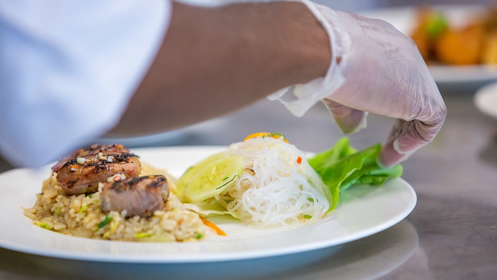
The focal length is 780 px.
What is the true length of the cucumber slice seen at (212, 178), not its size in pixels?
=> My estimate is 4.9 centimeters.
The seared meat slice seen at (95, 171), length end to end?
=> It measures roughly 5.4 centimeters.
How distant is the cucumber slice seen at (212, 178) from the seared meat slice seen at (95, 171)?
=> Approximately 8.3 centimeters.
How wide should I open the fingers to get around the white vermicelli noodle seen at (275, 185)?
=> 8.1 centimeters
